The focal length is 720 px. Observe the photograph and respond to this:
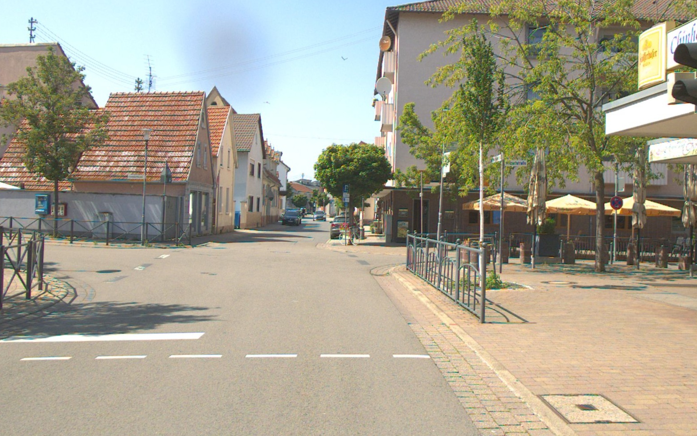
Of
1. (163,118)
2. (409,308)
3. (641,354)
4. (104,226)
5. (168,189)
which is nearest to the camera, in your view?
(641,354)

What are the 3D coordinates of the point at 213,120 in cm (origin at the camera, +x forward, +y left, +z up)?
(4616, 866, 594)

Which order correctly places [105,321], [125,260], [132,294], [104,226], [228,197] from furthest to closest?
[228,197] > [104,226] > [125,260] > [132,294] > [105,321]

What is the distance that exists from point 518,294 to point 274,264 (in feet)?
32.0

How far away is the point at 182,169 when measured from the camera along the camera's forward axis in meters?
36.9

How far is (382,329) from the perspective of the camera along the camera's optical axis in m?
9.07

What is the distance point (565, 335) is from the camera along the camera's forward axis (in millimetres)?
8574

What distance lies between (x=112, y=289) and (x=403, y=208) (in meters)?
25.7

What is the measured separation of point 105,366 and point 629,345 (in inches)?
216

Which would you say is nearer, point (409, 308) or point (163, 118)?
point (409, 308)

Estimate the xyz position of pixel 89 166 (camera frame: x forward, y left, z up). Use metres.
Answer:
(38.29, 13.74, 2.57)

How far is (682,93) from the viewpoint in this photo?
18.2 feet

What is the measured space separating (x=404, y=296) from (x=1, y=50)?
43.7 meters

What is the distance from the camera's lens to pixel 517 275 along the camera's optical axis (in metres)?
17.1

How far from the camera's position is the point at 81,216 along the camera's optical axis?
109 ft

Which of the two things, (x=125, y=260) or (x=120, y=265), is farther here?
(x=125, y=260)

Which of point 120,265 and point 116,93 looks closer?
point 120,265

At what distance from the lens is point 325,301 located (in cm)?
1244

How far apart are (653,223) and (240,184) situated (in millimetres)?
30553

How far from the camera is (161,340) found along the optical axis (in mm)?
8326

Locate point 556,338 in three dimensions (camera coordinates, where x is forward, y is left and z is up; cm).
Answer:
(842, -244, -134)

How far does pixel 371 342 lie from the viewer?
828cm

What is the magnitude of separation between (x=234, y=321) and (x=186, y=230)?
27895mm
